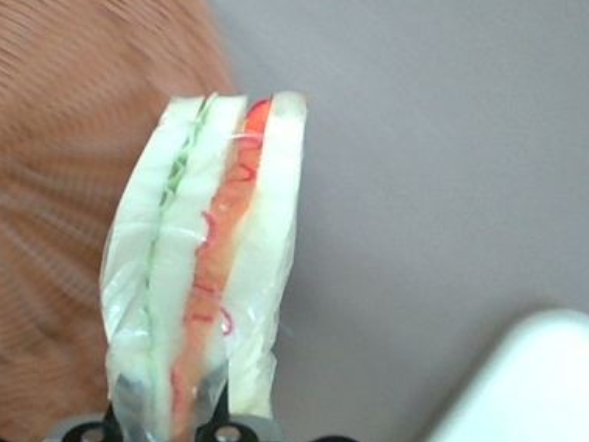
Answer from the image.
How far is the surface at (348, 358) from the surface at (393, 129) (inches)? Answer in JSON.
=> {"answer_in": 4.9}
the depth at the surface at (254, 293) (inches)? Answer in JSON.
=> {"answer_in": 5.5}
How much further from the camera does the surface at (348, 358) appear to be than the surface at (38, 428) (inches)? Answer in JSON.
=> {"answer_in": 2.4}
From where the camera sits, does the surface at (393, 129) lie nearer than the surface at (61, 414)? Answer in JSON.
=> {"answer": false}
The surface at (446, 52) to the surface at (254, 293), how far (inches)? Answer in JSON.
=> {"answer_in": 8.7}
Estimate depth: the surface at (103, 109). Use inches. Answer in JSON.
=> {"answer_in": 11.4}
